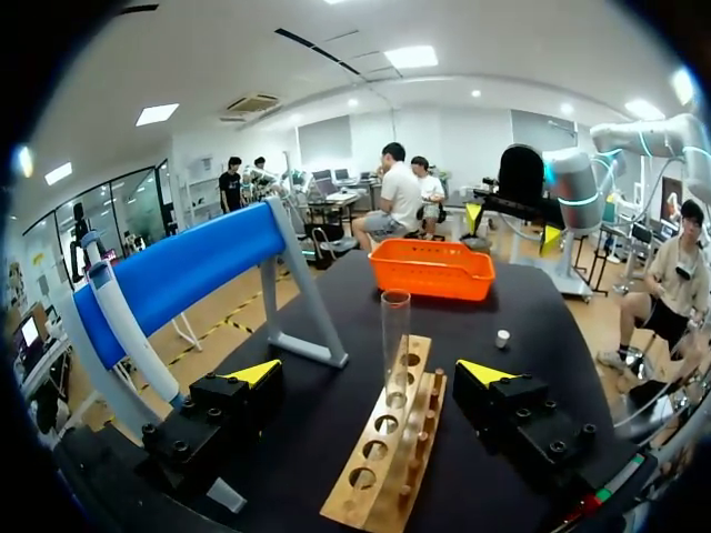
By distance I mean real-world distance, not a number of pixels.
What's the length of the vector from the point at [434, 289] to the point at [287, 368]?

1.2 ft

What's the length of the vector from the point at [207, 137] to the point at [428, 297]?

17.3 ft

What's the length of the vector from the point at [507, 129] to the point at [287, 141]?

18.0 ft

Estimate the camera's range to the point at [507, 129].

11.9 ft

I need to know: is the point at [207, 137] over 20 ft from the camera?

No

Which has the lower depth value, the point at [428, 297] or the point at [277, 144]?

The point at [428, 297]

